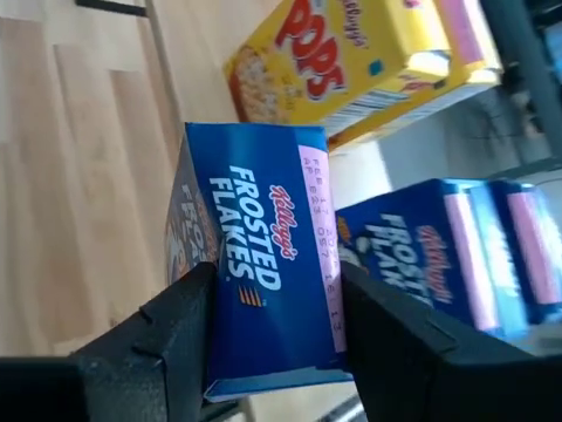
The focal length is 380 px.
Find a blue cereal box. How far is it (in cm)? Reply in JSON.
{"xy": [252, 223], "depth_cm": 9.6}
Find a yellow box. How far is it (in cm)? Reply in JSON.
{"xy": [337, 58], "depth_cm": 19.2}
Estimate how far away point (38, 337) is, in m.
0.295
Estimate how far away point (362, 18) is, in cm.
17.9
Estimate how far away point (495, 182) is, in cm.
19.3
